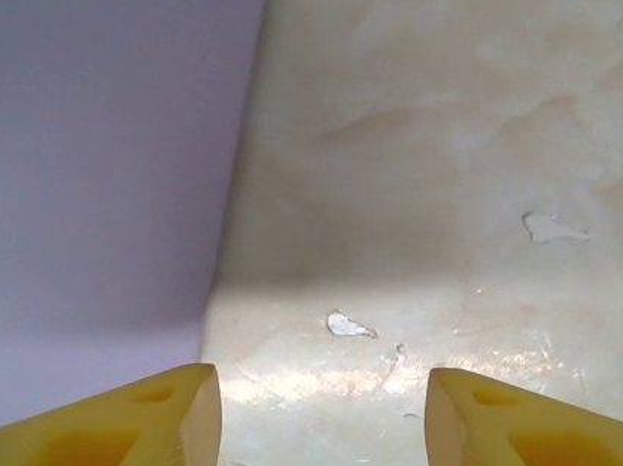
How far in the gripper's pointing direction does the paper located at <46, 118> lie beyond the fingertips in centimeters? Digits only.
=> 5.0
Say whether the paper located at <46, 118> is left of the gripper. Write 1 for yes and 0 for no.
=> 1
Where is the paper located at <46, 118> vertically relative to where my hand is pointing, in the wrist camera image in centimeters? Digits only. Positive means down.
=> -2.9
